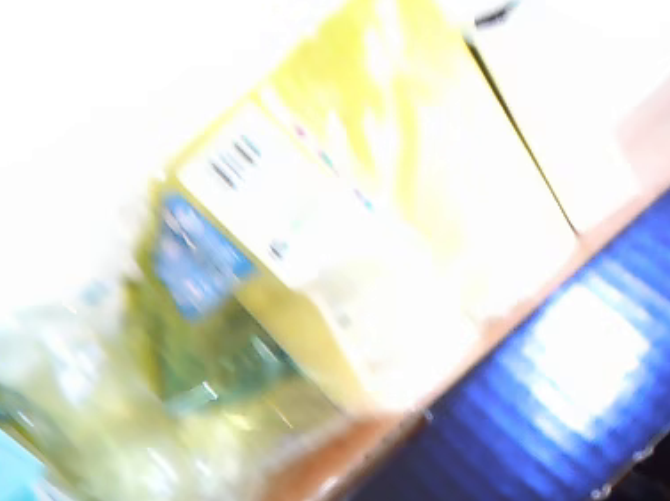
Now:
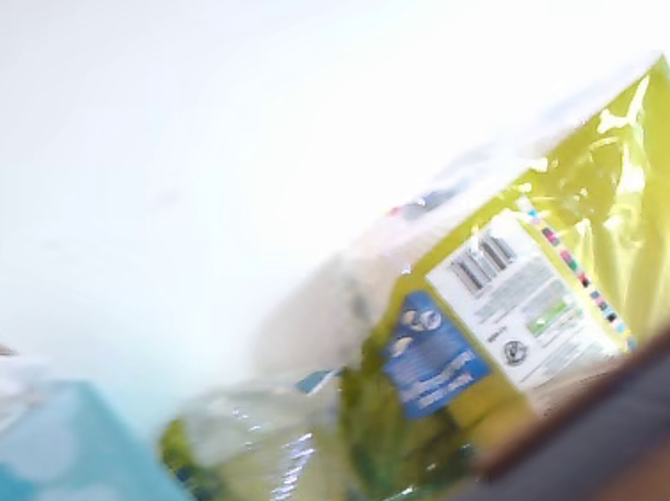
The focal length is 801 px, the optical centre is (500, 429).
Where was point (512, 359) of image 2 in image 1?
[276, 254]
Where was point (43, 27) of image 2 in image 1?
out of view
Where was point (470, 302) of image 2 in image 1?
[225, 202]
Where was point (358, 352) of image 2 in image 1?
[130, 259]
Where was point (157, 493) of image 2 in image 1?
out of view
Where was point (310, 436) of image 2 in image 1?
[99, 345]
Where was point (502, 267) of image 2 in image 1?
[252, 164]
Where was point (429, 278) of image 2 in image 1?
[181, 179]
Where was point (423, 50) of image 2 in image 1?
out of view
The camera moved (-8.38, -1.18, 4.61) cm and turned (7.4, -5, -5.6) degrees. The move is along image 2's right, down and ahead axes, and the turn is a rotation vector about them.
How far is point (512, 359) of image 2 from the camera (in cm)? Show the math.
Same point in image 1: (276, 254)
Lens distortion: small
Corrected for the turn = (276, 254) rotated by (-7.4, 5, 5.6) degrees = (366, 345)
Disparity in x = 366 − 512 = -146 px
Pixels from centre = 366 − 500 = -134 px
Depth = (focal length × move right − pixels from centre × move ahead) / disparity = (801 × (-8.38) − (-134) × 4.61) / (-146) = (-6712.38 − (-617.74)) / (-146) = -6094.64 / (-146) = 41.7 cm
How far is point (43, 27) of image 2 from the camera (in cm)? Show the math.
Same point in image 1: out of view, so can't triangulate
Depth ≈ 43.1 cm
